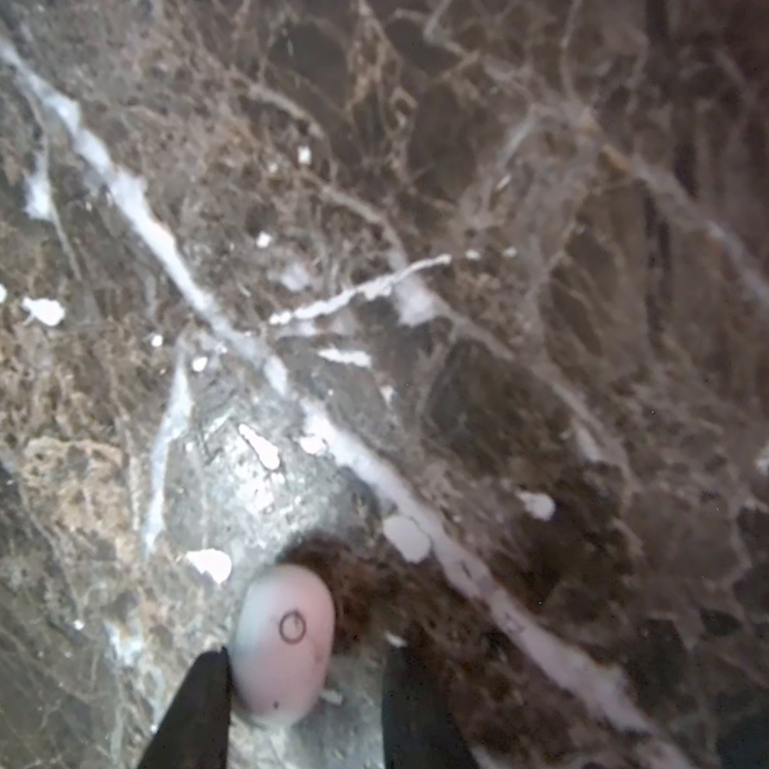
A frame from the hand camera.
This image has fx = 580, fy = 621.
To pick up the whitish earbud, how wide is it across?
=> 1.5 cm
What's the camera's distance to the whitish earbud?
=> 9.0 cm
